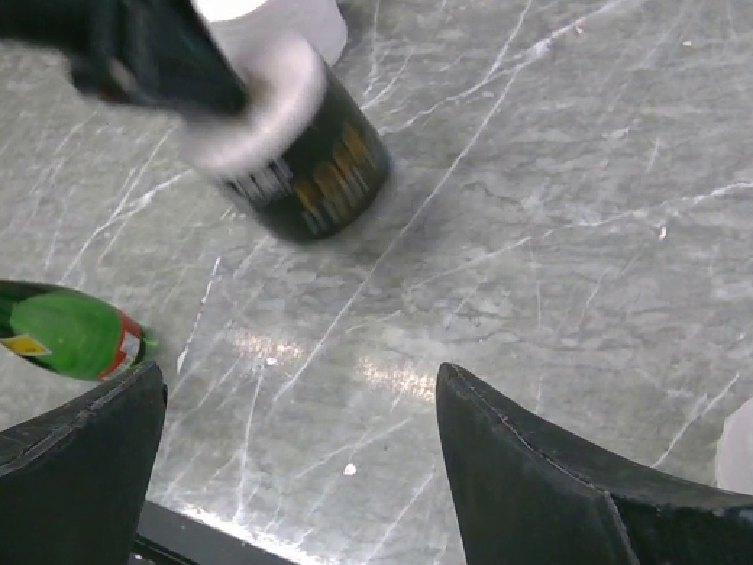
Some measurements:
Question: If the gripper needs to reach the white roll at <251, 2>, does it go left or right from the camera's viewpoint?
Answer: left

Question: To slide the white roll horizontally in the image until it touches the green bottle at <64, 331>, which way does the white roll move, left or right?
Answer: left

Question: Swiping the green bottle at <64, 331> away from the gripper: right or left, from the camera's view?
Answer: left

